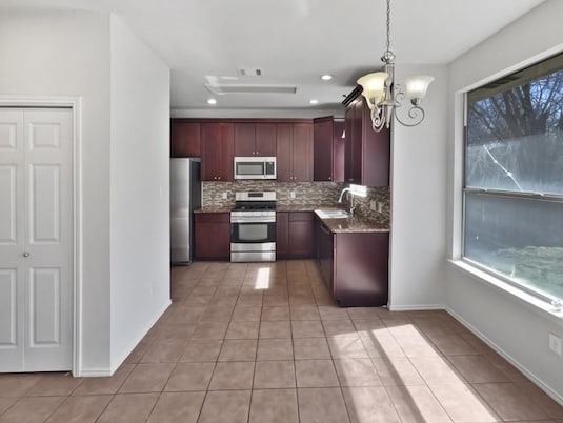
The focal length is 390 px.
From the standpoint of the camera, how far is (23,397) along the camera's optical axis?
8.26 feet

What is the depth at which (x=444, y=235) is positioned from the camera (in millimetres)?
4114

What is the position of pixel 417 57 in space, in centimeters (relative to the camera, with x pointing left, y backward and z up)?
(-132, -378, 149)

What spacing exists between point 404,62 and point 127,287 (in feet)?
11.1

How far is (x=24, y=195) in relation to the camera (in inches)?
110

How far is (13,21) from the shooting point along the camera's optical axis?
275 cm

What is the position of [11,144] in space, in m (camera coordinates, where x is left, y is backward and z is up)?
(1.92, -2.79, 0.47)

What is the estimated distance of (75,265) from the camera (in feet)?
9.19

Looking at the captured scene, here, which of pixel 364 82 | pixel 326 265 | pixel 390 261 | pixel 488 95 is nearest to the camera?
pixel 364 82

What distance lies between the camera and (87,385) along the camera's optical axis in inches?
105

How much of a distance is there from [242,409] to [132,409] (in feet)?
2.23

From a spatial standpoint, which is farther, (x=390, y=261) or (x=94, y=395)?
(x=390, y=261)

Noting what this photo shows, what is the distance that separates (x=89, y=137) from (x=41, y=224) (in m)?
0.72

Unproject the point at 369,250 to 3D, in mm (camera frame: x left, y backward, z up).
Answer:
(-976, -4257, -437)

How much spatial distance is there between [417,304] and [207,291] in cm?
252

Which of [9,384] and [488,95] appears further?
[488,95]

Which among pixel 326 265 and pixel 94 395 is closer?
pixel 94 395

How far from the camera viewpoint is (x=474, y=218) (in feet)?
12.2

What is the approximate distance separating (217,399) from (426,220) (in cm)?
279

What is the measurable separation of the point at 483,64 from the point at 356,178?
1.84 metres

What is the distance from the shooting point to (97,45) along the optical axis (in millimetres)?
2803

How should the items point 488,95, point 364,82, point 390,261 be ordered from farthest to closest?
point 390,261, point 488,95, point 364,82

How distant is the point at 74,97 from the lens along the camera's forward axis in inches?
110
